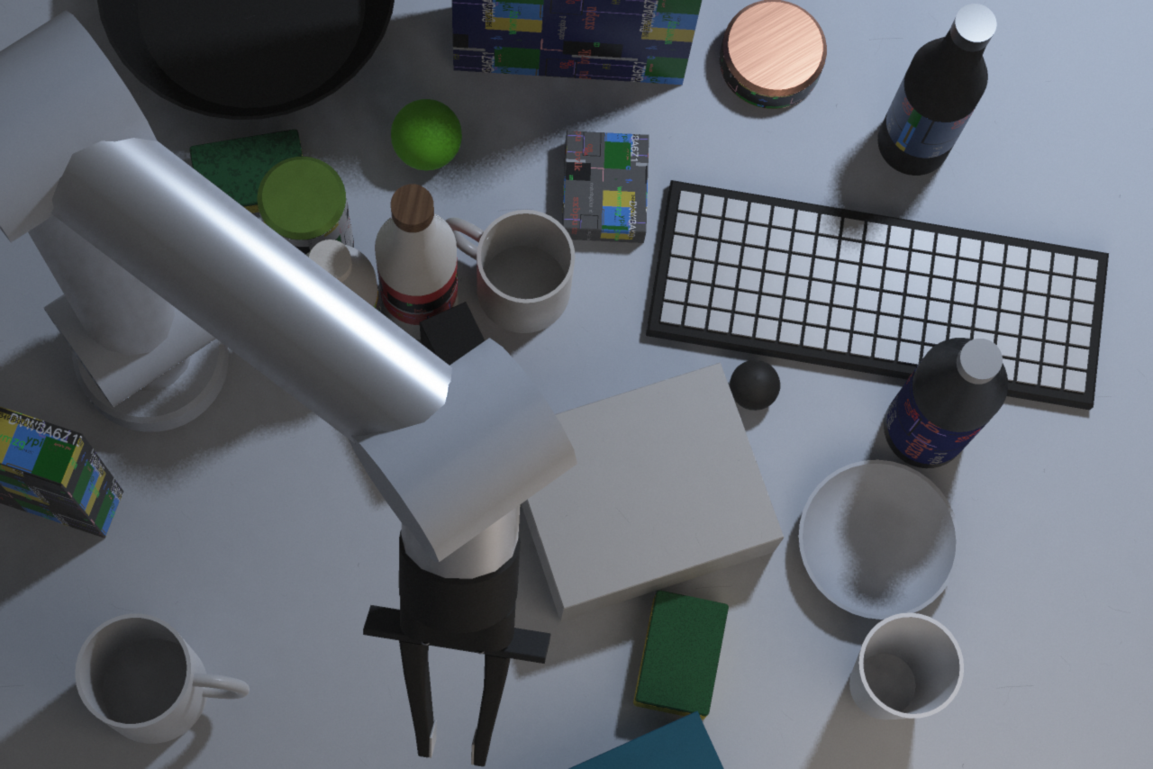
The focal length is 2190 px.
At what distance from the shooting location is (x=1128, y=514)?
5.654ft

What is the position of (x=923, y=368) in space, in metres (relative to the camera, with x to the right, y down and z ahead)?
(0.253, -0.011, 1.597)

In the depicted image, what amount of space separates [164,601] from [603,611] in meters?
0.34

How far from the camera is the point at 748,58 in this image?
1773 mm

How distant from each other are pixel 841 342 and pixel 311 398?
2.072ft

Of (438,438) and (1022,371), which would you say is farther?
(1022,371)

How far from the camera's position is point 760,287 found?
1.74 m

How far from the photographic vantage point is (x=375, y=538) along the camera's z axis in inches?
66.60

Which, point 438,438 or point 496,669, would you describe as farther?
point 496,669

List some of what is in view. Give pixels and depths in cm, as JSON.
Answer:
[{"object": "box", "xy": [605, 186], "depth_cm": 174.6}, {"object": "sponge", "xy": [681, 655], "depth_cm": 164.7}]

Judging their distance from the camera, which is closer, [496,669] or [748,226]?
[496,669]

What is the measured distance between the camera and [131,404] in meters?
1.68

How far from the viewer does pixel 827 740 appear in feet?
5.47

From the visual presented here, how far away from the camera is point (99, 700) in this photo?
1624 millimetres

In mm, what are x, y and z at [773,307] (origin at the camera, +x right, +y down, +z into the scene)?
(156, -61, 1737)

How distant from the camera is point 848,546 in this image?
170.3cm

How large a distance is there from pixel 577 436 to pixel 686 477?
0.289 feet

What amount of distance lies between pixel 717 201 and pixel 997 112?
9.90 inches
